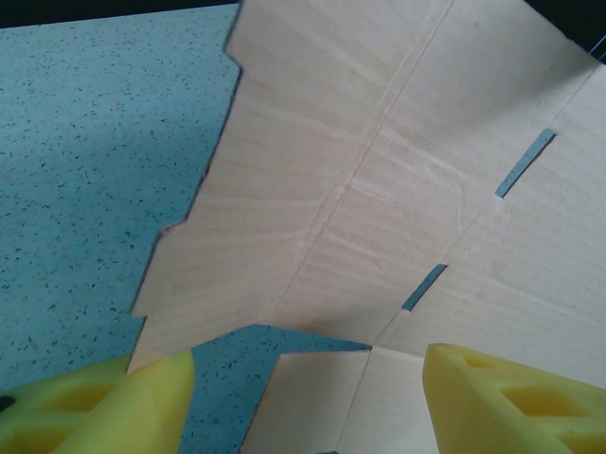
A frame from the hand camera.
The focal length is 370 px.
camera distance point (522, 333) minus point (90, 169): -15.3 cm
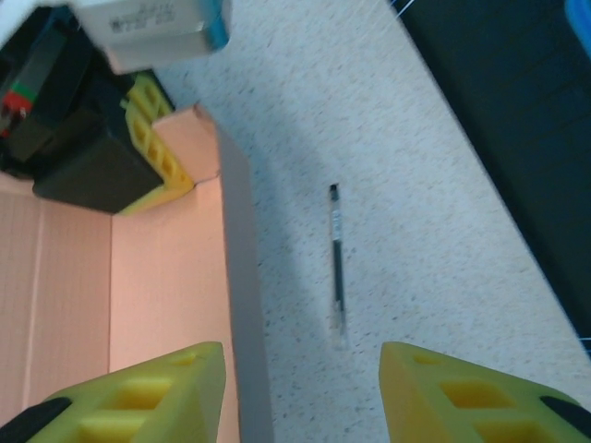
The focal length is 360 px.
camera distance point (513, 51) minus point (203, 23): 30.0 cm
